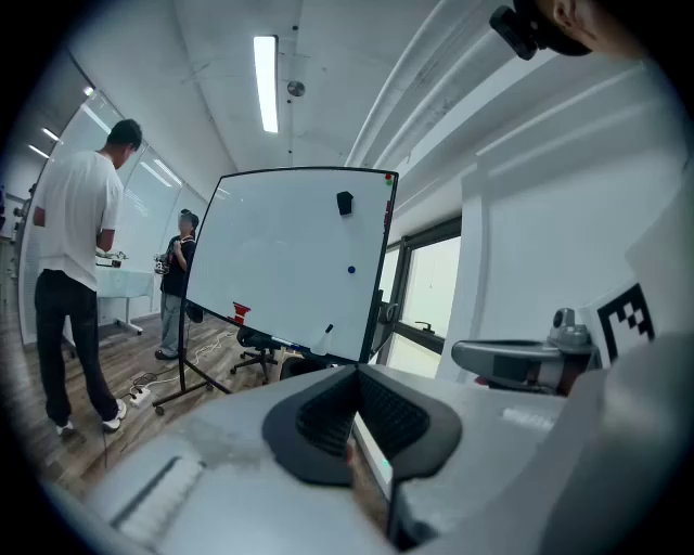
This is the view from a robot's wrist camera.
pixel <291, 170> depth (from camera)	30 in
pixel <480, 220> camera depth	21 in
how much farther pixel <427, 246> is than pixel <437, 158>	19 in
pixel <451, 166> / pixel <437, 158> distance	5 in
pixel <437, 321> distance from viewpoint	41 in
3D distance between pixel <382, 263> and pixel <480, 220>	17 in
depth at pixel <451, 166>	28 in
